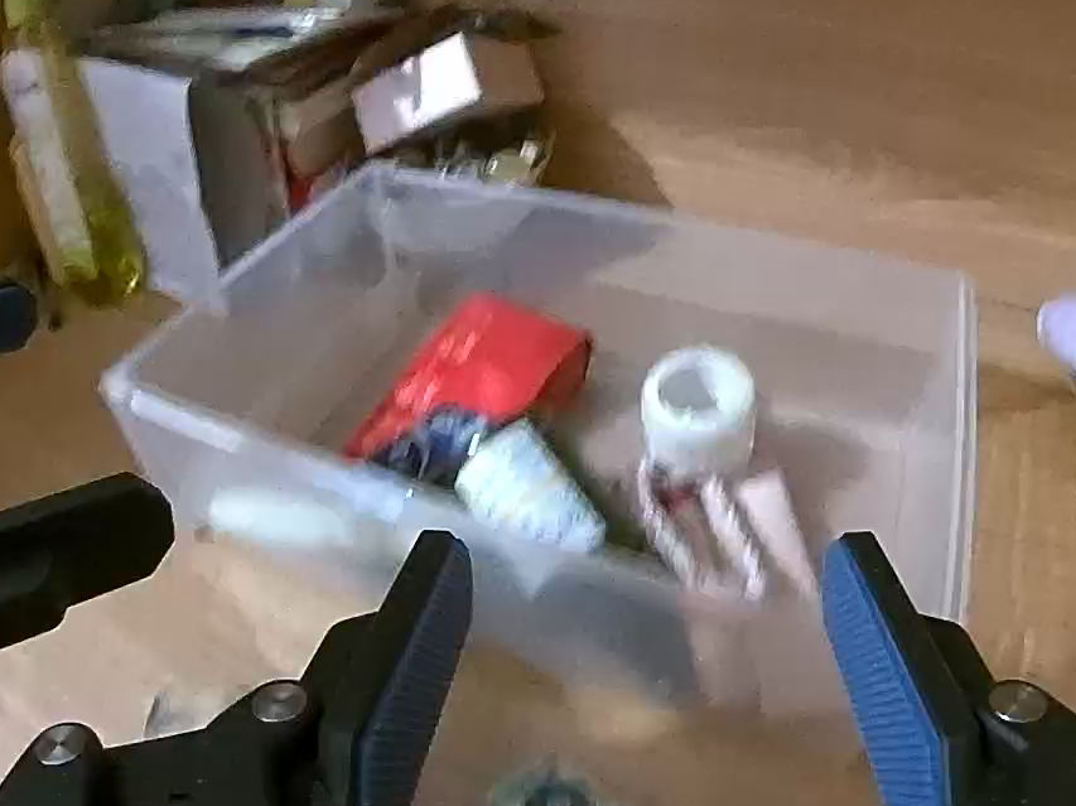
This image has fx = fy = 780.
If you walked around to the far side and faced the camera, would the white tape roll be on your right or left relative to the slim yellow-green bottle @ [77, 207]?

left

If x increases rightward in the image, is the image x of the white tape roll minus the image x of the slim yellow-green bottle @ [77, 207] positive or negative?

positive

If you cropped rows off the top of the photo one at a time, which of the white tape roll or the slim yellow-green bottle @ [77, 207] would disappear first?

the slim yellow-green bottle

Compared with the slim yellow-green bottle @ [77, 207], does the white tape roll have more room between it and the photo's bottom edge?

no

